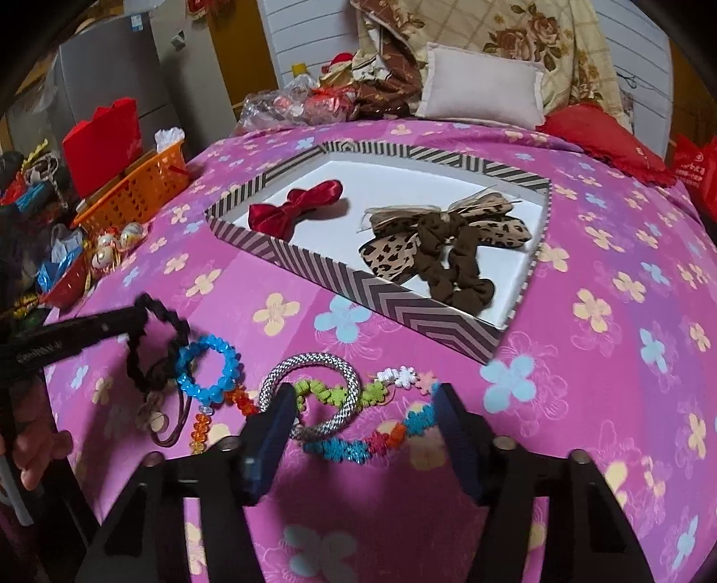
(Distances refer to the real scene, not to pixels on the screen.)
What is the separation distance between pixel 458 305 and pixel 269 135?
0.828m

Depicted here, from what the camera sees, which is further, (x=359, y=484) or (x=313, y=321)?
(x=313, y=321)

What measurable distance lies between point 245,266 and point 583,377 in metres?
0.290

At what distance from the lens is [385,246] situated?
213mm

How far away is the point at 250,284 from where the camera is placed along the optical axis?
228mm

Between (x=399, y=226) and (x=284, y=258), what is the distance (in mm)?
95

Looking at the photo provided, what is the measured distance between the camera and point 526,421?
123mm

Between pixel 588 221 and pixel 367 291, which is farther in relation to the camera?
pixel 588 221

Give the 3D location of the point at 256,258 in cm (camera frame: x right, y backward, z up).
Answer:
(-10.1, -25.1, 5.8)

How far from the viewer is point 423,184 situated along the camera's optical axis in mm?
292

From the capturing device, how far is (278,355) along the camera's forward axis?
0.177 metres

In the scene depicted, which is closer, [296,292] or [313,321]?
[313,321]

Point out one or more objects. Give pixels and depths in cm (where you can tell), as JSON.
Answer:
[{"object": "red bow", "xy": [291, 211], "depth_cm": 26.1}, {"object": "black hair tie", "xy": [152, 341]}, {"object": "striped box", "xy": [358, 287], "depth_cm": 17.2}, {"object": "silver bracelet", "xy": [313, 395]}, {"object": "brown scrunchie", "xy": [452, 269], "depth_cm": 17.5}, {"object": "blue bead bracelet", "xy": [210, 368]}]

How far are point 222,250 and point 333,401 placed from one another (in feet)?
0.742

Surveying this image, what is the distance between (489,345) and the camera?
0.434 ft

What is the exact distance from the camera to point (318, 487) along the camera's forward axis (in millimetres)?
121

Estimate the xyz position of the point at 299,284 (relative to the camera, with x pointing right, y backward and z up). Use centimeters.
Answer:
(-4.9, -21.6, 2.7)

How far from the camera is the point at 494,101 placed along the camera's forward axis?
55.3 centimetres
